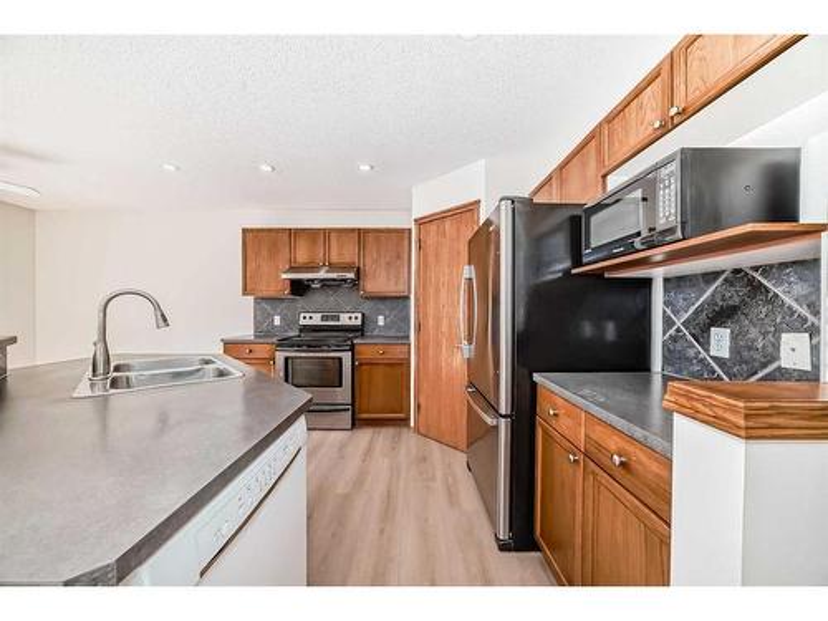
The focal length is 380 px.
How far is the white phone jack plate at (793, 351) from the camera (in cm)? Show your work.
Endpoints: (795, 332), (795, 370)
Physical span: about 10.8 cm
Span in the image = 370 - 332 = 38 px
Depth = focal length * physical span / span in the image = 380 * 10.8 / 38 = 108.0 cm
